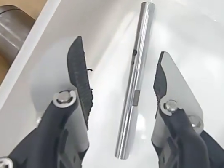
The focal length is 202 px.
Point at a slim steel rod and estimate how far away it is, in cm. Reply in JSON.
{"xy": [134, 81], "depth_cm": 19.7}
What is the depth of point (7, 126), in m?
0.152
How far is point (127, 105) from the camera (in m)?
0.197
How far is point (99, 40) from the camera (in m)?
0.214
